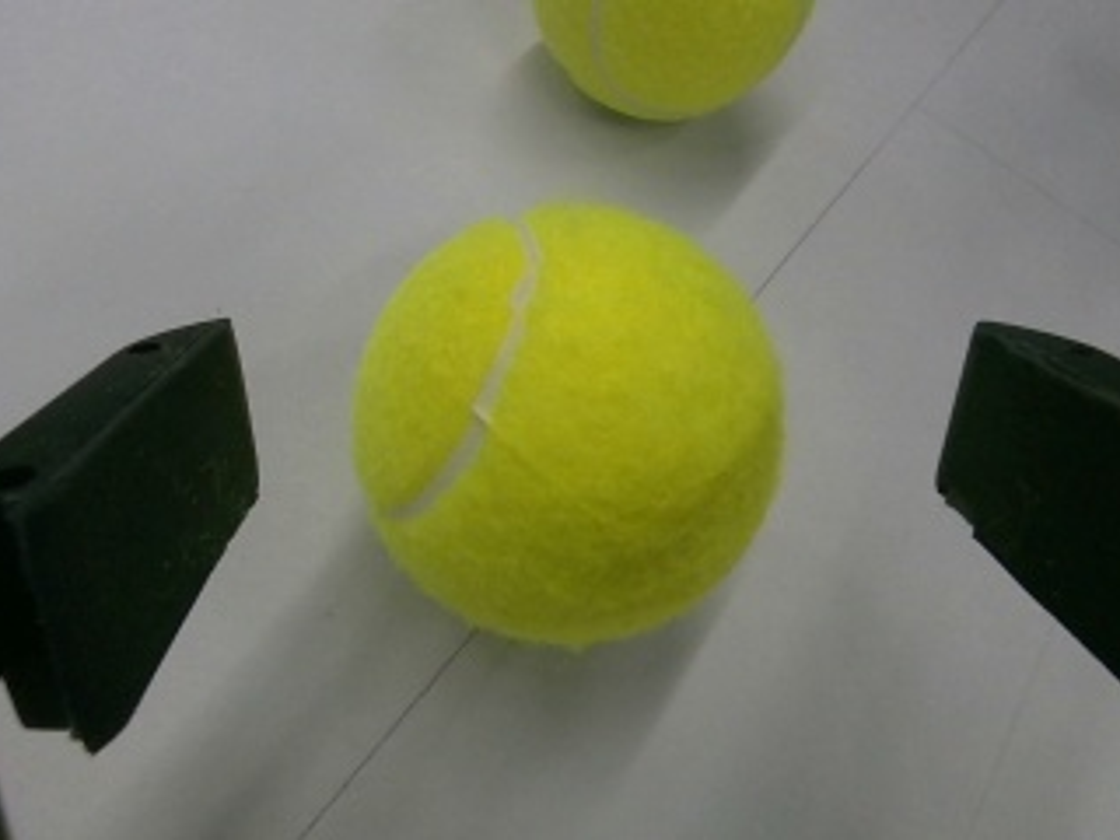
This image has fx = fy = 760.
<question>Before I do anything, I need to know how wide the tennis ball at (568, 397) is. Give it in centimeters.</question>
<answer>5.9</answer>
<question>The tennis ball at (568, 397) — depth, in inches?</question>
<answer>3.5</answer>
